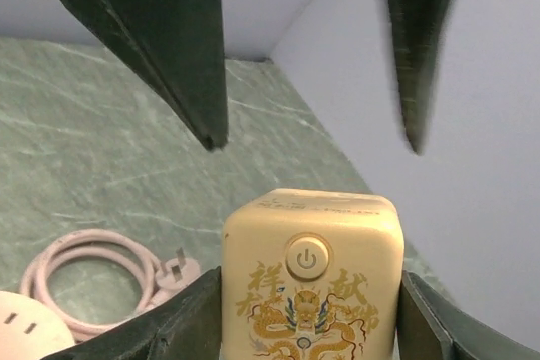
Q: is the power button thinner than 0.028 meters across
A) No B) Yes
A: B
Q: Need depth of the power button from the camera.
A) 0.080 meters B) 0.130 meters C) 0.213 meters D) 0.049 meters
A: B
